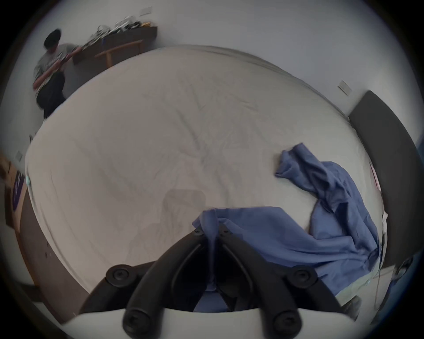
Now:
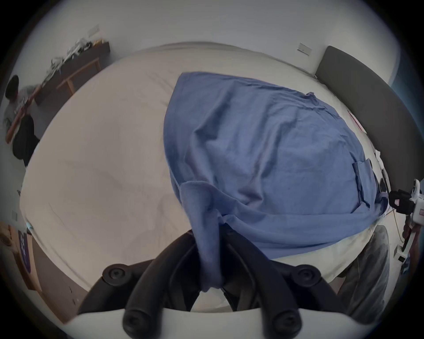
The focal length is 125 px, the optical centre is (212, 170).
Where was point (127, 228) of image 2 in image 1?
[109, 231]
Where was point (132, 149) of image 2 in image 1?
[134, 158]
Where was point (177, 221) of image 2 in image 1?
[152, 244]
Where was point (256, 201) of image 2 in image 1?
hidden
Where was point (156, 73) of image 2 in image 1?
[188, 76]
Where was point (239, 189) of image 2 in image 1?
hidden
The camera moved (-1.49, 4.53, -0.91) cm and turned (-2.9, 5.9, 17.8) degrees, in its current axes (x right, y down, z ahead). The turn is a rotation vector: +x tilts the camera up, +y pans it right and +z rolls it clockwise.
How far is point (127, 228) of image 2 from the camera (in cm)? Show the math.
Match in image 1: (109, 231)
Lens distortion: too large to triangulate
Estimated depth: about 11.6 cm
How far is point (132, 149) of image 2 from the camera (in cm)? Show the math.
Match in image 1: (134, 158)
Lens distortion: too large to triangulate
Estimated depth: about 16.5 cm
